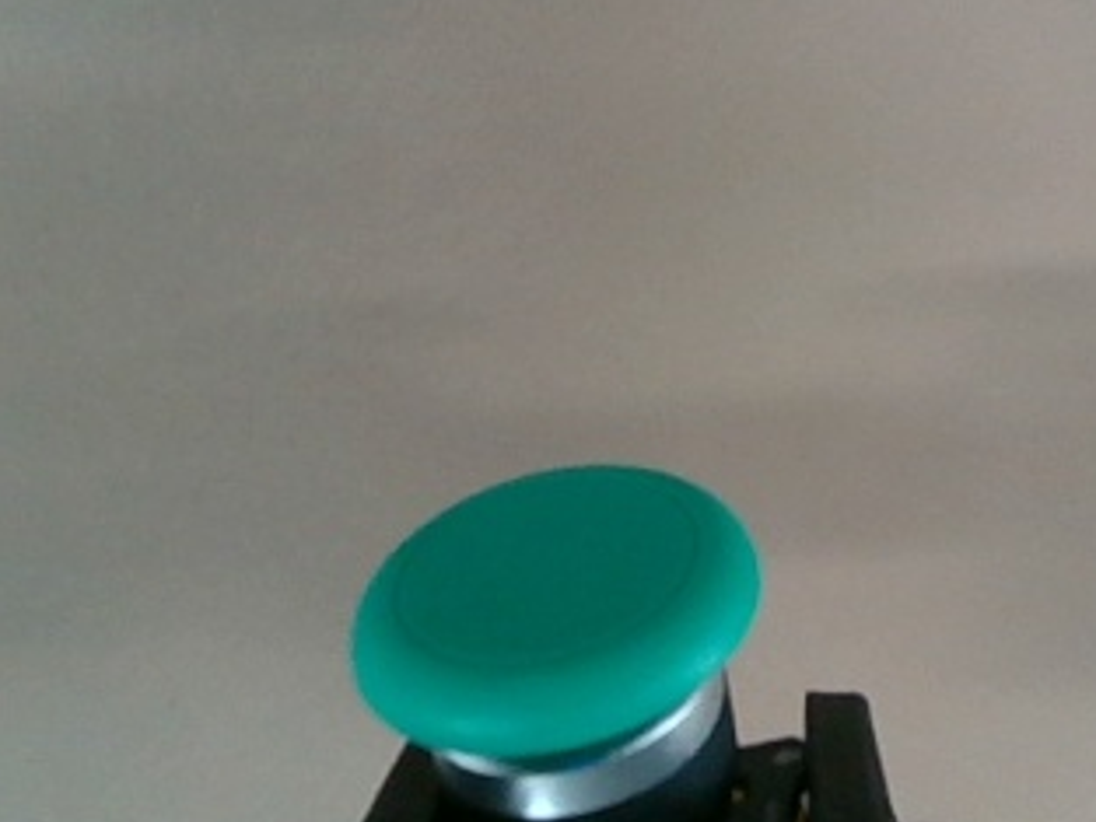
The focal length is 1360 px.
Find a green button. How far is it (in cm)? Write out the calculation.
Pixel: (569, 603)
Endpoints: (373, 704), (739, 521)
Span in the image = sqrt((739 - 373)^2 + (704 - 521)^2) = 409 px
Real span: about 3.7 cm
Depth = focal length * real span / span in the image = 1360 * 3.7 / 409 = 12.3 cm
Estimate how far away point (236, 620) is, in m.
0.258
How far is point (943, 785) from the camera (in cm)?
26.2
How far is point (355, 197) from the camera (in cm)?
21.8
